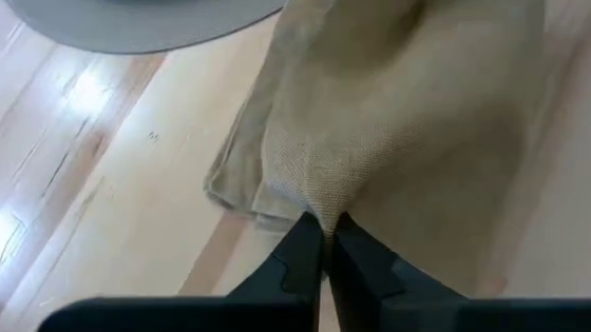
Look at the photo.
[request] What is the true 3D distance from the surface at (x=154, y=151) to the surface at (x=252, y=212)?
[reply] 3.0 in.
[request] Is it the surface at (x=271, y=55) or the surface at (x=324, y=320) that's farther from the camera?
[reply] The surface at (x=271, y=55).
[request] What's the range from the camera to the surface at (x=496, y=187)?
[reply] 6.5 in.
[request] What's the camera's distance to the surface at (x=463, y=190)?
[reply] 6.3 in.
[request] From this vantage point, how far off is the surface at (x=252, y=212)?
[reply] 7.3 in.
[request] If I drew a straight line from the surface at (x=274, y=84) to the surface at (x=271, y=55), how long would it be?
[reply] 0.8 in.
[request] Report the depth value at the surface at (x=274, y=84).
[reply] 7.8 in.
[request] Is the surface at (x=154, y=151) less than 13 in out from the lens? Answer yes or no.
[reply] Yes.
